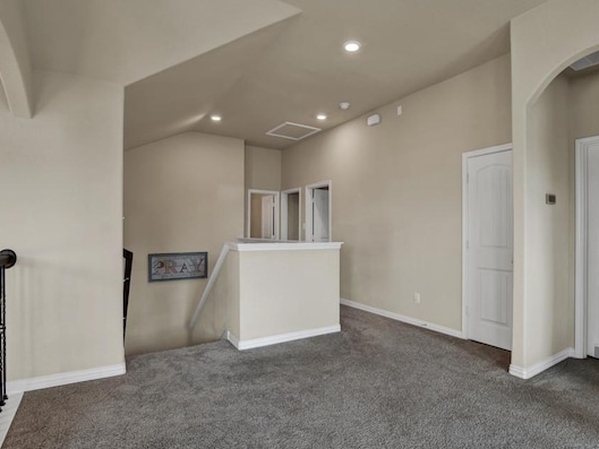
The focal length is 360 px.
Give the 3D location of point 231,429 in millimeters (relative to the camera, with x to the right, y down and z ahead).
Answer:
(-399, 1223, 2209)

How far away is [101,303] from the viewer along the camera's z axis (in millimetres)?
3034

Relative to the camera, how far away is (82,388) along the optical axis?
2821 millimetres

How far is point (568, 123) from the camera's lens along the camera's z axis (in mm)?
3269

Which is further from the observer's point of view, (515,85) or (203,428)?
(515,85)

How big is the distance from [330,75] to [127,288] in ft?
13.5

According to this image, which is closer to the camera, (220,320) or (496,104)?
(496,104)

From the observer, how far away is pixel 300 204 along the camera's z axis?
6.88 m

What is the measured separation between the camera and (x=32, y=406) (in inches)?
101

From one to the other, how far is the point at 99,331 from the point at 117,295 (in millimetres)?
304

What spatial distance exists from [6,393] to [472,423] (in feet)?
10.4

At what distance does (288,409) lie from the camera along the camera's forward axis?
2409mm

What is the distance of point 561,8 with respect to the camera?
8.25 feet

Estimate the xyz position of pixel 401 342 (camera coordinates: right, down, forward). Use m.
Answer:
(1.06, 1.22, 3.72)

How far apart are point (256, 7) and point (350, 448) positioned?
307 centimetres

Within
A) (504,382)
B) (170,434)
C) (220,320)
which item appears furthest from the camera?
(220,320)

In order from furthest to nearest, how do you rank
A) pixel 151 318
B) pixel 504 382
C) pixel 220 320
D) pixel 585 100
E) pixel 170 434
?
pixel 151 318 > pixel 220 320 > pixel 585 100 > pixel 504 382 > pixel 170 434

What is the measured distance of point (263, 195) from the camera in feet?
25.8

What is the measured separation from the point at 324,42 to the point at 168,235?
169 inches

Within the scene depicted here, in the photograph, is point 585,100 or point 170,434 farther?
point 585,100

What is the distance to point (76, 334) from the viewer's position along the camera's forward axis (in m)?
2.97

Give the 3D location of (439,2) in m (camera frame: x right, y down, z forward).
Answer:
(1.06, -1.67, 2.67)

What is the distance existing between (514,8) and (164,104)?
3489 mm
